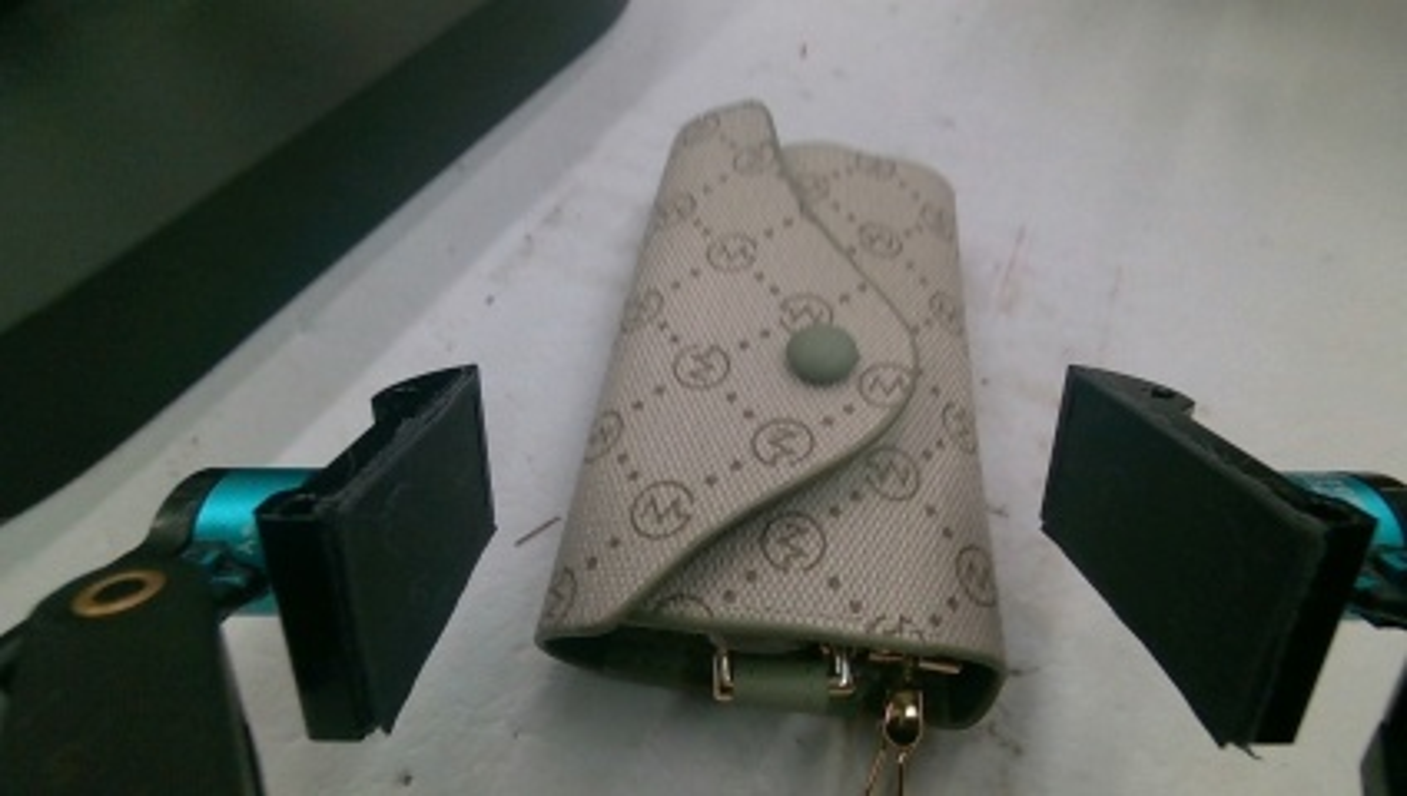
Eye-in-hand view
Operator: How broad is the beige quilted pouch? Round it.
Robot: Approx. 2 inches.
